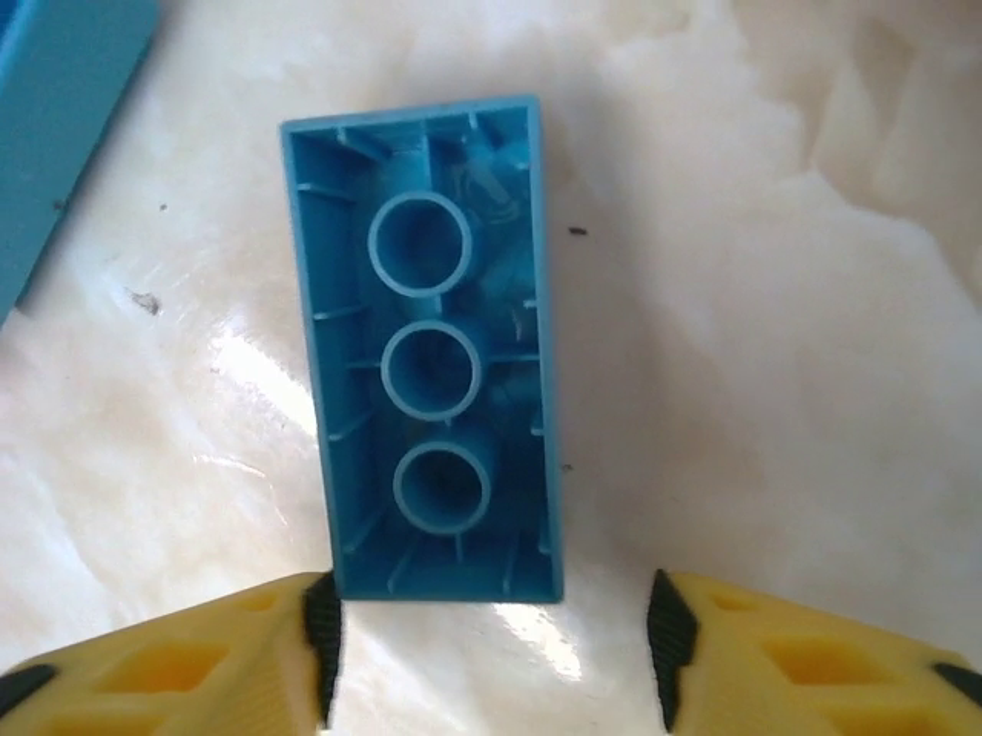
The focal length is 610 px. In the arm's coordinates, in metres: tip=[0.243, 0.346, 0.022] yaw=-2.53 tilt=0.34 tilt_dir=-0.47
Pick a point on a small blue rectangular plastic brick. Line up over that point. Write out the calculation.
Small blue rectangular plastic brick: pixel (438, 353)
Where the gripper would land: (506, 566)
Error right in the picture ≈ -0.010 m
Error up in the picture ≈ 0.039 m
Picture right, in the arm's axes = (cos(yaw), sin(yaw)) = (cos(-2.53), sin(-2.53)) = (-0.819, -0.574)
Picture up, in the arm's axes = (-sin(yaw), cos(yaw)) = (0.574, -0.819)
Move = error right · picture right + error up · picture up = -0.010 · (-0.819, -0.574) + 0.039 · (0.574, -0.819) = (0.031, -0.026) m
Target = tip + move = (0.243, 0.346) + (0.031, -0.026) = (0.274, 0.320) m
Distance to move = √(0.031² + (-0.026)²) = 0.040 m
Lined up before moving (within 0.02 m)? 0.040 ≥ 0.02, so no
